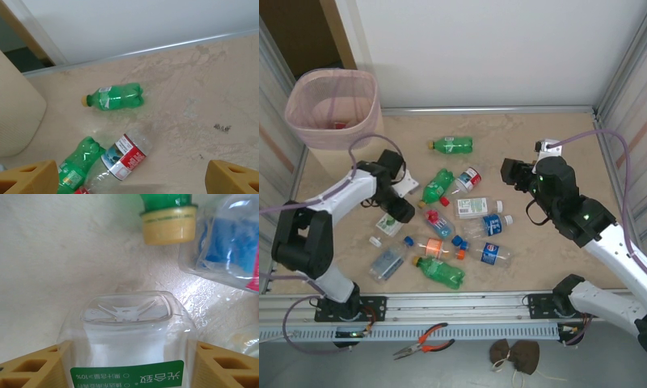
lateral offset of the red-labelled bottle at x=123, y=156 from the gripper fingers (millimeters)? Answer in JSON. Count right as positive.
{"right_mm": -14}
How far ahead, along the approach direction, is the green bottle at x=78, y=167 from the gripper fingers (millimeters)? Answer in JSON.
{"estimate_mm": 218}
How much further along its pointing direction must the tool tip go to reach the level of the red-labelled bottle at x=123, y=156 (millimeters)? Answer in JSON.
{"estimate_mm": 206}
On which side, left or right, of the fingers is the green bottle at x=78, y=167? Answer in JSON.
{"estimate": "left"}
